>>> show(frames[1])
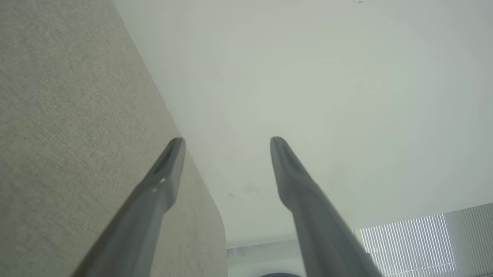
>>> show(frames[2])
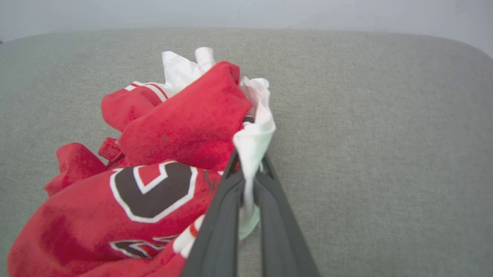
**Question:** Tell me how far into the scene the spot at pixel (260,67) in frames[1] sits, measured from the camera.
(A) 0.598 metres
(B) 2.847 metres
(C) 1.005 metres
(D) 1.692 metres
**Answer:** (A)

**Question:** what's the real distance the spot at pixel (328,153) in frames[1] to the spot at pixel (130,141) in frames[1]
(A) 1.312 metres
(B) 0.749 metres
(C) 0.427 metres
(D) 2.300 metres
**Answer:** (B)

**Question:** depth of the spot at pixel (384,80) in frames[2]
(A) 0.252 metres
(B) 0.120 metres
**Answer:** (A)

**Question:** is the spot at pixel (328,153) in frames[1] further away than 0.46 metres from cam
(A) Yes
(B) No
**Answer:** (A)

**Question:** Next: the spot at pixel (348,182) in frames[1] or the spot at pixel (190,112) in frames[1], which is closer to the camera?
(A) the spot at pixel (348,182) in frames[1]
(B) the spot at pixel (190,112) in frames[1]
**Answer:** (B)

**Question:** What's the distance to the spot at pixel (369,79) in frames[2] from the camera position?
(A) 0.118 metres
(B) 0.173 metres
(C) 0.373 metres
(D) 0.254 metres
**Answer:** (D)

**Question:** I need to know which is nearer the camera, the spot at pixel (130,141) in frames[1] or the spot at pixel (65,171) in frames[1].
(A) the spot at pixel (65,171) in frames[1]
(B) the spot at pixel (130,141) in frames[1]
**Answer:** (A)

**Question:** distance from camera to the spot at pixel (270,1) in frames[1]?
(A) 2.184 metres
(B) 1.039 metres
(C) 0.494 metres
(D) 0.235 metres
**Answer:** (C)

